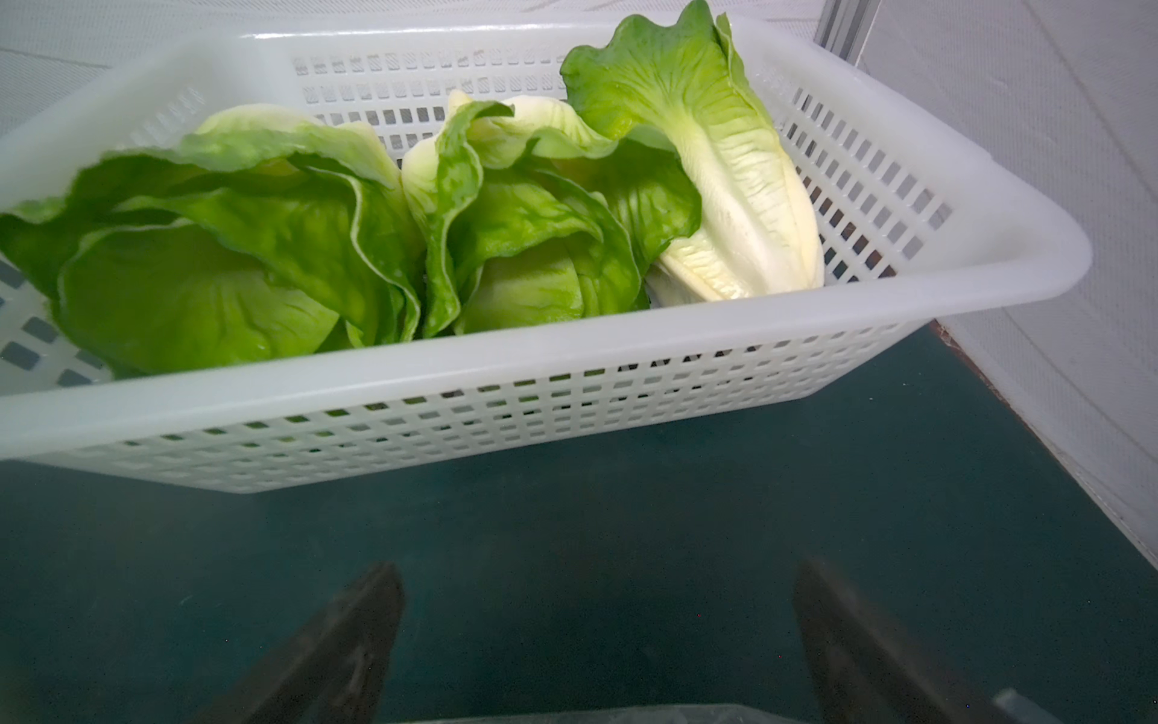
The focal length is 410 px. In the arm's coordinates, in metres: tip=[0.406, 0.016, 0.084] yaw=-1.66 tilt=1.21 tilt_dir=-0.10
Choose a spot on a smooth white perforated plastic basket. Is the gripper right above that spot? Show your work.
Smooth white perforated plastic basket: at (947, 239)
Spot straight below the gripper: (590, 648)
Gap right in the picture: about 0.155 m
Gap up in the picture: about 0.131 m
Picture right, in the arm's axes = (cos(yaw), sin(yaw)) = (cos(-1.66), sin(-1.66)) = (-0.089, -0.996)
Picture up, in the arm's axes = (-sin(yaw), cos(yaw)) = (0.996, -0.089)
Move = gap right * picture right + gap up * picture up = 0.155 * (-0.089, -0.996) + 0.131 * (0.996, -0.089) = (0.117, -0.166) m
New position = tip + move = (0.406, 0.016) + (0.117, -0.166) = (0.523, -0.150) m
Length of the move = sqrt(0.117^2 + (-0.166)^2) = 0.203 m
Lined up (within 0.02 m)? 0.203 >= 0.02, so no
